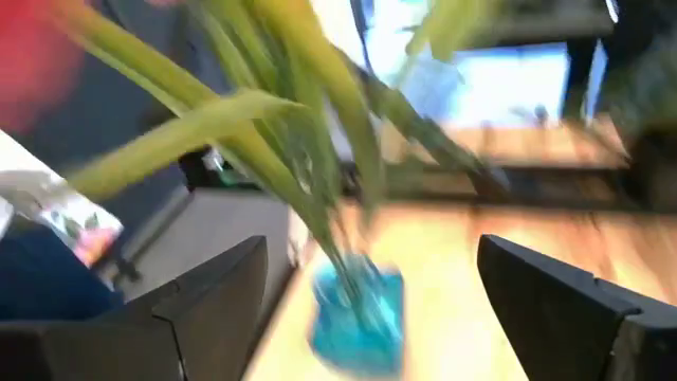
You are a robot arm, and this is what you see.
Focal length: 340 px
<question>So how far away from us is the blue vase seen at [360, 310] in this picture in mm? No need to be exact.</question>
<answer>235</answer>
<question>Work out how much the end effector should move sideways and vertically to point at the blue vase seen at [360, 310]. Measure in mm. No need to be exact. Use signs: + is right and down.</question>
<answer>[0, 103]</answer>
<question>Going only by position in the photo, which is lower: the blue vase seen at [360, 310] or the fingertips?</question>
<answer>the blue vase seen at [360, 310]</answer>
